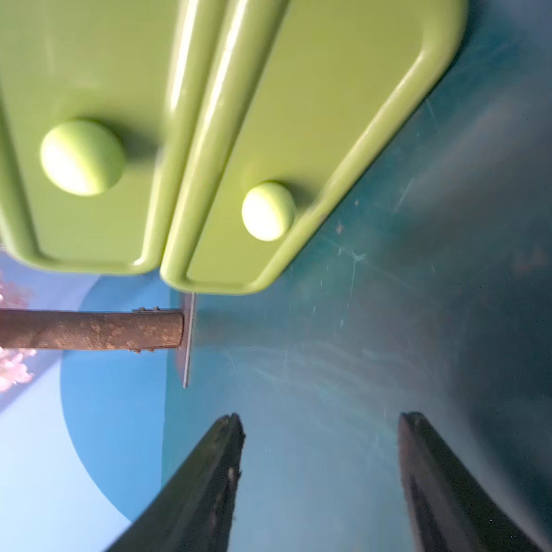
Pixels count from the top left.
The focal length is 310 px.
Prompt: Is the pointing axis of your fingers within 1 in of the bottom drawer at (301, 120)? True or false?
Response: False.

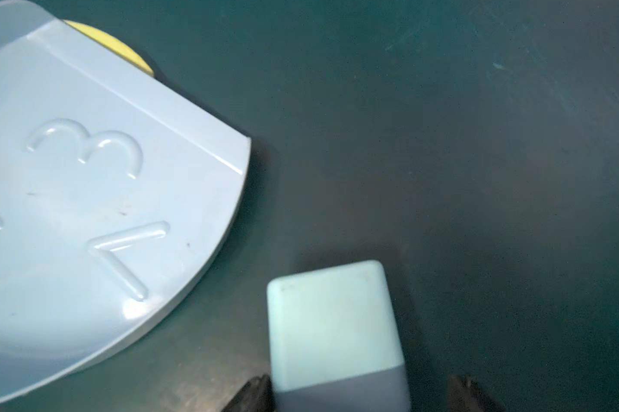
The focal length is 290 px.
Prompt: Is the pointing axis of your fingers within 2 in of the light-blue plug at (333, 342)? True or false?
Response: True.

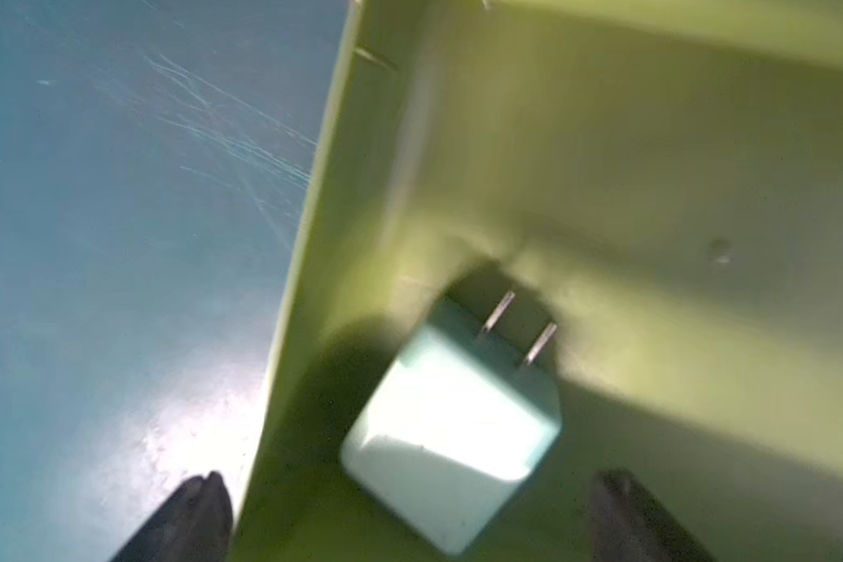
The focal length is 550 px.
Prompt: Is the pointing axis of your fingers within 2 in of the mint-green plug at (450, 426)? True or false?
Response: True.

